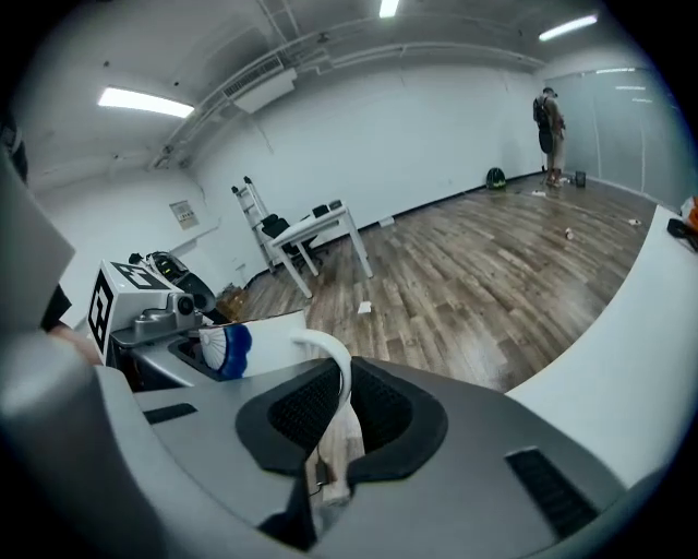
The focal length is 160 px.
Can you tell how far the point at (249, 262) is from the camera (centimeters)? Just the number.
332
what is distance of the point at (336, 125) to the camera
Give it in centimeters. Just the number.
224
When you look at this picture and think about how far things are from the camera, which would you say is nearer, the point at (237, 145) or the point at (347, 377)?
point at (347, 377)
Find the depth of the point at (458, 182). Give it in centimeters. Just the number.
259
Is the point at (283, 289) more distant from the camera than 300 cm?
Nope.
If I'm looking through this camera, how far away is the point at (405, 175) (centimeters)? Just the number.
261
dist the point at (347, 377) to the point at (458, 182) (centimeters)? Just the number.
381
